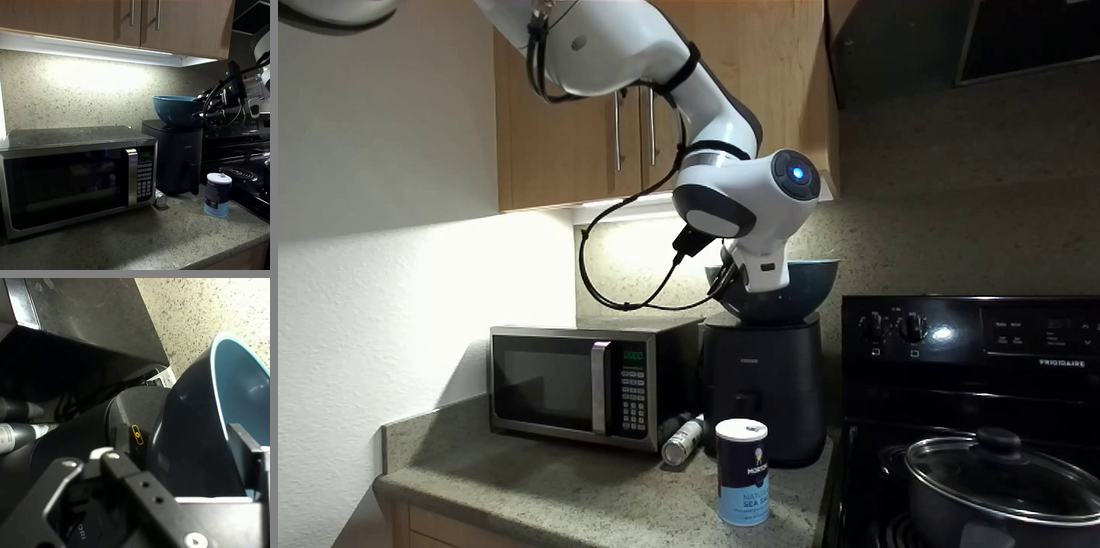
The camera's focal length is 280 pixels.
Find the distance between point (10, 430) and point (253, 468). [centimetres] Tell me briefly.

~41.0 cm

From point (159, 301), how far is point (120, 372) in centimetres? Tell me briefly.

Roughly 19.0 cm.

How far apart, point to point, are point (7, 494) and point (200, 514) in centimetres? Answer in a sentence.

My estimate is 33.5 cm.

